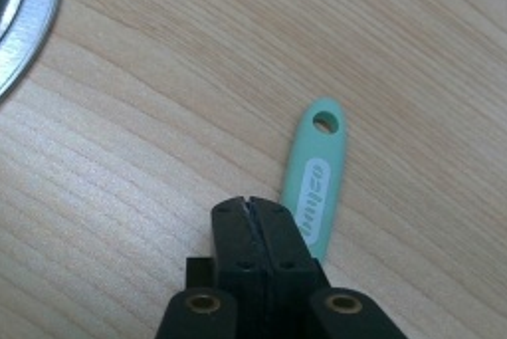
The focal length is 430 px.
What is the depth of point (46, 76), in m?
0.125
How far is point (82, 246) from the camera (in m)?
0.112
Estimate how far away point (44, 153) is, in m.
0.118
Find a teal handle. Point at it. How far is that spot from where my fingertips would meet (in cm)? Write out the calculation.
Where the fingertips would meet: pixel (243, 231), depth ≈ 11.2 cm
Teal handle: pixel (319, 147), depth ≈ 11.9 cm
Forward = object depth - fingertip depth = 11.9 - 11.2 = 0.7 cm
Right of the fingertips ≈ 2.2 cm
Down from the fingertips ≈ -2.3 cm
Total distance = √(forward² + right² + down²) = √(0.7² + 2.2² + (-2.3)²) = 3.3 cm
